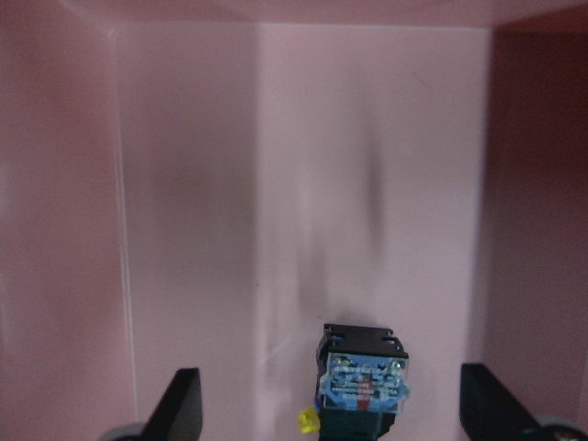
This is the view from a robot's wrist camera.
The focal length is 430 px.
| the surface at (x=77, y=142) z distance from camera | 154 millimetres |
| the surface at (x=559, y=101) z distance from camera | 183 millimetres |
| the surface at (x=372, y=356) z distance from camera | 171 millimetres |
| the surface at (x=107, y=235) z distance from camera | 176 millimetres |
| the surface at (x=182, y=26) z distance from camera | 172 millimetres |
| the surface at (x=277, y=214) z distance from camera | 188 millimetres |
